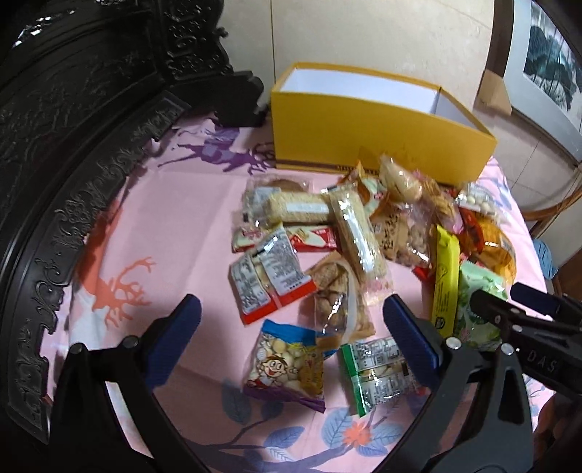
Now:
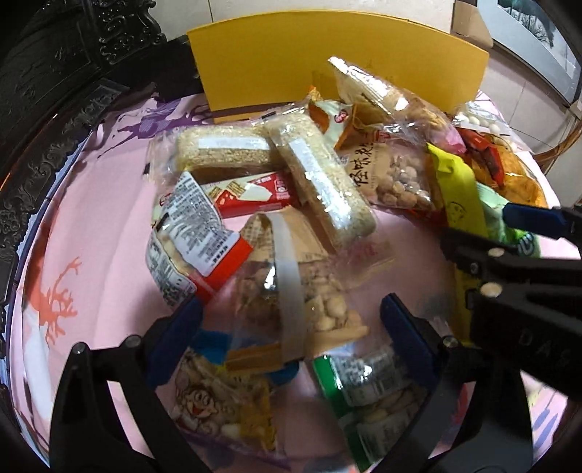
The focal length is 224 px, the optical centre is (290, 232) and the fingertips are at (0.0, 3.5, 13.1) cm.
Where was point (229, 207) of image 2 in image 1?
[297, 247]
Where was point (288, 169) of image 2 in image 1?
[336, 225]
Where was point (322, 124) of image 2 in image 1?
[364, 198]
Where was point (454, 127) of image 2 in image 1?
[458, 211]
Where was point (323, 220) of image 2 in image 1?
[356, 265]
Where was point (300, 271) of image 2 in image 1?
[356, 299]
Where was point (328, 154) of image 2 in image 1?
[367, 225]
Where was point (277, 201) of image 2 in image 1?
[328, 247]
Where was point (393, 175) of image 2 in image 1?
[408, 242]
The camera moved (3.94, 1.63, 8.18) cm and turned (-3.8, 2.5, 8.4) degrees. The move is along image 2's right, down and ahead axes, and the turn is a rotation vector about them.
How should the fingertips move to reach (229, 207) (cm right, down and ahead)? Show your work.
Same point in image 1: (297, 247)
Lens distortion: small
Without the rotation = (297, 247) rotated by (3.8, -2.5, -8.4) degrees = (288, 232)
Parallax in x = 288 - 229 = 59 px
Pixels from centre = 288 - 290 = -2 px
Depth = (focal length * move right - pixels from centre * move ahead) / parallax = (224 * 3.94 - (-2) * 8.18) / 59 = (882.56 - (-16.36)) / 59 = 898.92 / 59 = 15.2 cm
Right of the camera ≈ -4.3 cm
Down from the camera ≈ -1.7 cm
Offset = (right, down, depth) - fingertips = (-4.3, -1.7, 15.2) - (0.0, 3.5, 13.1) = (-4.3, -5.2, 2.1) cm
Between the fingers? no
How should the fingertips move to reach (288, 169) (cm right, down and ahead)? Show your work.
Same point in image 1: (336, 225)
Lens distortion: small
Without the rotation = (336, 225) rotated by (3.8, -2.5, -8.4) degrees = (324, 204)
Parallax in x = 324 - 288 = 36 px
Pixels from centre = 324 - 290 = 34 px
Depth = (focal length * move right - pixels from centre * move ahead) / parallax = (224 * 3.94 - 34 * 8.18) / 36 = (882.56 - 278.12) / 36 = 604.44 / 36 = 16.8 cm
Right of the camera = (x - centre x) * depth / focal length = (288 - 290) * 16.8 / 224 = -0.1 cm
Down from the camera = (y - centre y) * depth / focal length = (169 - 232) * 16.8 / 224 = -4.7 cm
Offset = (right, down, depth) - fingertips = (-0.1, -4.7, 16.8) - (0.0, 3.5, 13.1) = (-0.1, -8.2, 3.7) cm
Between the fingers? no
